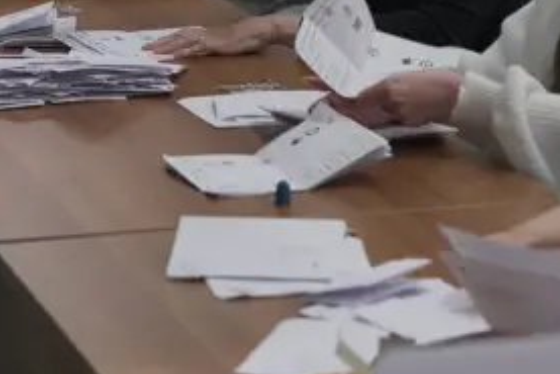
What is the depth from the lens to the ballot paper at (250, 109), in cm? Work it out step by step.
Edge pixels: (182, 106), (323, 92)
Physical span across the line of sight ≈ 19.9 cm
Span in pixels = √((323 − 182)² + (106 − 92)²) = 142 px
Focal length ≈ 3210 px
Depth = focal length × physical span ÷ span in pixels = 3210 × 19.9 ÷ 142 = 449.9 cm
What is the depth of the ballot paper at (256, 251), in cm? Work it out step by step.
Edge pixels: (171, 249), (344, 251)
Physical span across the line of sight ≈ 18.6 cm
Span in pixels = √((344 − 171)² + (251 − 249)²) = 173 px
Depth = focal length × physical span ÷ span in pixels = 3210 × 18.6 ÷ 173 = 345.1 cm
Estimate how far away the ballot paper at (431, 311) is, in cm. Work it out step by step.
Edge pixels: (358, 316), (467, 293)
Physical span across the line of sight ≈ 10.8 cm
Span in pixels = √((467 − 358)² + (316 − 293)²) = 111 px
Depth = focal length × physical span ÷ span in pixels = 3210 × 10.8 ÷ 111 = 312.3 cm
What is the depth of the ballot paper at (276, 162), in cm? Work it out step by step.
Edge pixels: (189, 184), (377, 134)
Physical span across the line of sight ≈ 24.3 cm
Span in pixels = √((377 − 189)² + (184 − 134)²) = 195 px
Depth = focal length × physical span ÷ span in pixels = 3210 × 24.3 ÷ 195 = 400.0 cm
